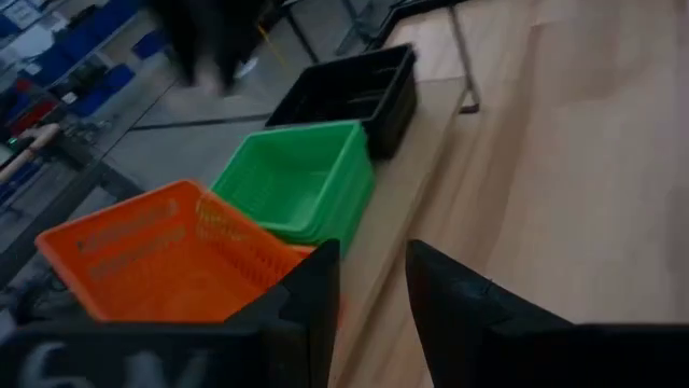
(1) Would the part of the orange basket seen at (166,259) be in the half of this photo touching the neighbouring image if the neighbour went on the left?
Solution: Yes.
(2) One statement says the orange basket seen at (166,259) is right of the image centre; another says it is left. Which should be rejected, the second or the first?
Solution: The first.
